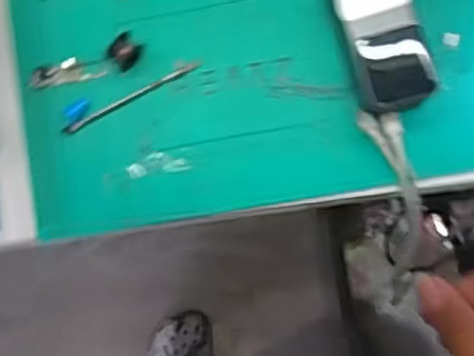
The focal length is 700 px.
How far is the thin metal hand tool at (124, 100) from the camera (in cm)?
60.3
